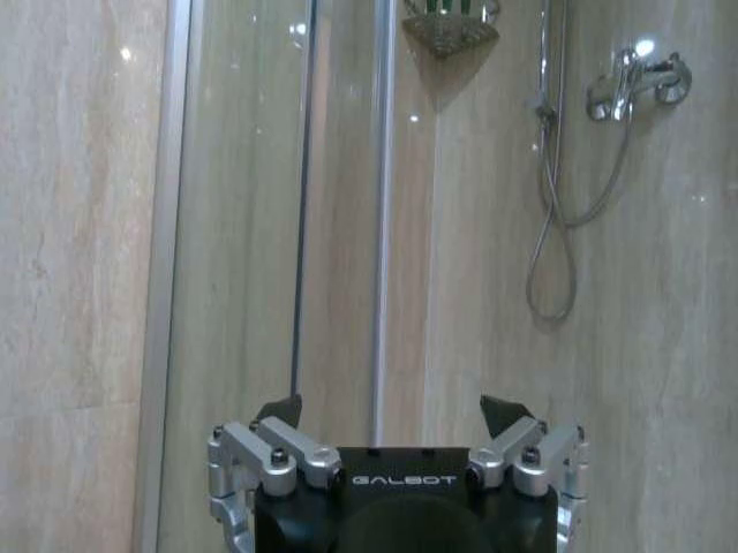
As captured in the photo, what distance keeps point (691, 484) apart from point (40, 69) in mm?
1331

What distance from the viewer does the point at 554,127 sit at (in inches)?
40.71

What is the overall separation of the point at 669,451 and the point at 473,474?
3.169 feet

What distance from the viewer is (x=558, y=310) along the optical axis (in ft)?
3.299

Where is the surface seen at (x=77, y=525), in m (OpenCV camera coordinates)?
(-0.469, 0.291, 0.587)

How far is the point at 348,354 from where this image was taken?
1.021 metres

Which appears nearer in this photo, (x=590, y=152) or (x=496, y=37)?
(x=590, y=152)

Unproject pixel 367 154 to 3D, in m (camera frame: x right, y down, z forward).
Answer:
(-0.019, -0.270, 1.068)

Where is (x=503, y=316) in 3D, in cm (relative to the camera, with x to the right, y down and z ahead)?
(38.0, 7.7, 109.9)

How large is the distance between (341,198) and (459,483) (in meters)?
0.896

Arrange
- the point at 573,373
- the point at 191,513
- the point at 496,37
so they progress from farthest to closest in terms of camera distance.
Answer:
1. the point at 496,37
2. the point at 573,373
3. the point at 191,513

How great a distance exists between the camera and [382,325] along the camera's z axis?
111.6cm

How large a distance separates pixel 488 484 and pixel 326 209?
2.819 ft

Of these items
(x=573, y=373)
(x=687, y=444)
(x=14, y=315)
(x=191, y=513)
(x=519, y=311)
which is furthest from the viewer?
(x=519, y=311)

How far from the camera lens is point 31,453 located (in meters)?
0.548

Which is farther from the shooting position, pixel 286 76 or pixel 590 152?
pixel 590 152

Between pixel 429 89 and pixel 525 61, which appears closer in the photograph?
pixel 525 61

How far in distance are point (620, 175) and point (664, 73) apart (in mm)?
184

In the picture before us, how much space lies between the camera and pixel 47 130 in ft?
1.831

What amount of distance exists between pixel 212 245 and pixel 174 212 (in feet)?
0.263

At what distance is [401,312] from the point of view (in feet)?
3.880

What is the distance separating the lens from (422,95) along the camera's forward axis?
126.0cm

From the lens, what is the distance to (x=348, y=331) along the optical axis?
1020 mm
